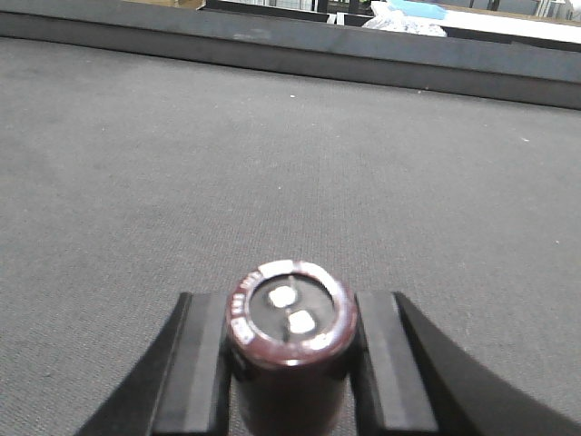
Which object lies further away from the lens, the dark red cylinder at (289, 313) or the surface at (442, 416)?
dark red cylinder at (289, 313)
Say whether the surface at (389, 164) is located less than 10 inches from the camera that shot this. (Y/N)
N
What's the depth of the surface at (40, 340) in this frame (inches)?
9.8
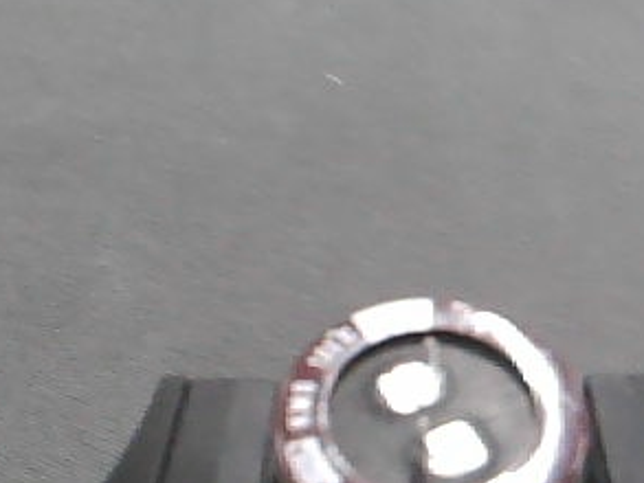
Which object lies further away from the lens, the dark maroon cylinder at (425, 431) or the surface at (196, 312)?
surface at (196, 312)
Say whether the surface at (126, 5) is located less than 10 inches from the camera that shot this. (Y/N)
N
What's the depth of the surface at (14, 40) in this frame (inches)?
18.1
